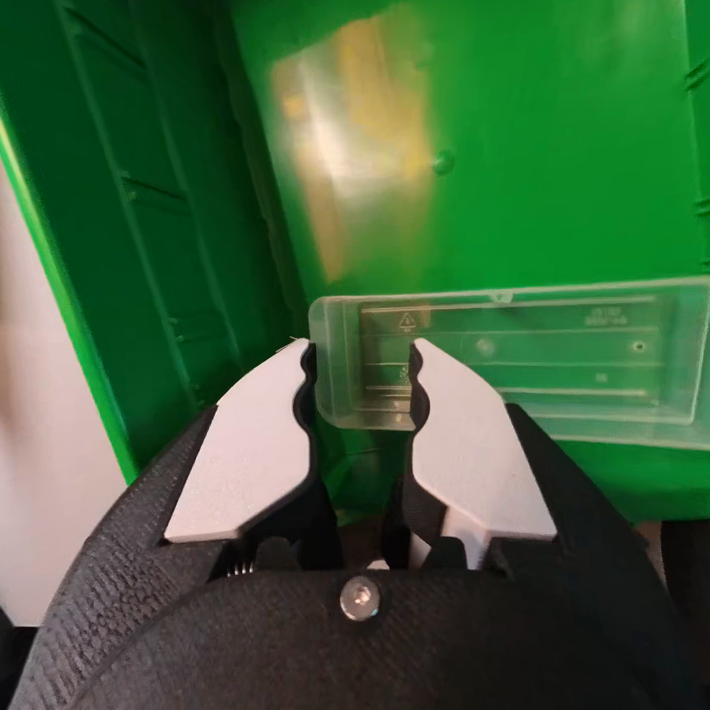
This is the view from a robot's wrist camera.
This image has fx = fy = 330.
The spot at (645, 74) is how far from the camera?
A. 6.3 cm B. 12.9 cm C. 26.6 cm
B
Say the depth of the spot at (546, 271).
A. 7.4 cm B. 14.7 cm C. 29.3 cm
B
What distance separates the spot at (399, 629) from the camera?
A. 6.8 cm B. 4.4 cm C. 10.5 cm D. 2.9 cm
B
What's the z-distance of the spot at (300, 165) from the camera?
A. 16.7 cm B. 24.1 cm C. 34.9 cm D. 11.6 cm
A
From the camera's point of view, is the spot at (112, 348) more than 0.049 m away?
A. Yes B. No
A
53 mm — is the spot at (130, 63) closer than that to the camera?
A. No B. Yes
A
